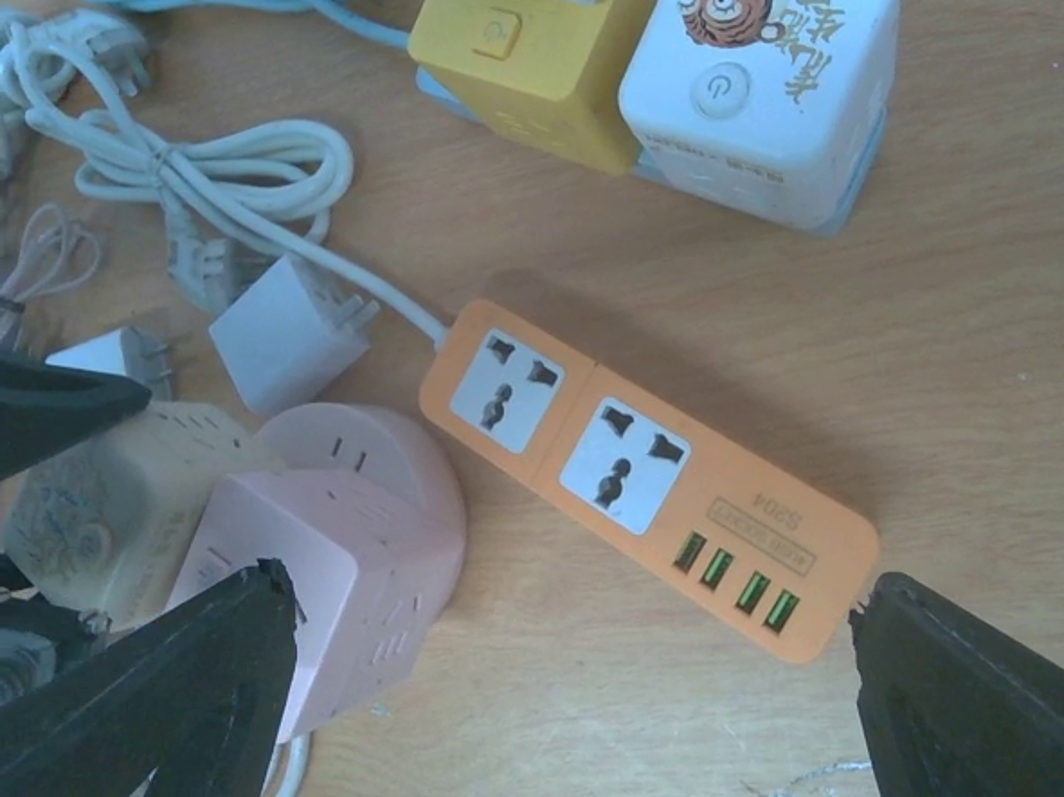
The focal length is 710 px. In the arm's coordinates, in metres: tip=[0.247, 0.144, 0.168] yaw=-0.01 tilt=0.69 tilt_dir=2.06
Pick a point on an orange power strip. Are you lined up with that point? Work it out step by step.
Orange power strip: pixel (766, 553)
Spot straight below the gripper: (731, 530)
Gap right in the picture ≈ 0.009 m
Gap up in the picture ≈ -0.006 m
Picture right, in the arm's axes = (cos(yaw), sin(yaw)) = (cos(-0.01), sin(-0.01)) = (1.000, -0.010)
Picture up, in the arm's axes = (-sin(yaw), cos(yaw)) = (0.010, 1.000)
Move = gap right * picture right + gap up * picture up = 0.009 * (1.000, -0.010) + (-0.006) * (0.010, 1.000) = (0.009, -0.006) m
Target = tip + move = (0.247, 0.144) + (0.009, -0.006) = (0.256, 0.138) m
Distance to move = sqrt(0.009^2 + (-0.006)^2) = 0.011 m
Lined up (within 0.02 m)? 0.011 < 0.02, so yes
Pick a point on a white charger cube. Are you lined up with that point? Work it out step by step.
White charger cube: pixel (762, 72)
Spot straight below the gripper: (731, 530)
Gap right in the picture ≈ 0.020 m
Gap up in the picture ≈ 0.112 m
Picture right, in the arm's axes = (cos(yaw), sin(yaw)) = (cos(-0.01), sin(-0.01)) = (1.000, -0.010)
Picture up, in the arm's axes = (-sin(yaw), cos(yaw)) = (0.010, 1.000)
Move = gap right * picture right + gap up * picture up = 0.020 * (1.000, -0.010) + 0.112 * (0.010, 1.000) = (0.021, 0.112) m
Target = tip + move = (0.247, 0.144) + (0.021, 0.112) = (0.268, 0.256) m
Distance to move = sqrt(0.021^2 + 0.112^2) = 0.114 m
Lined up (within 0.02 m)? 0.114 >= 0.02, so no
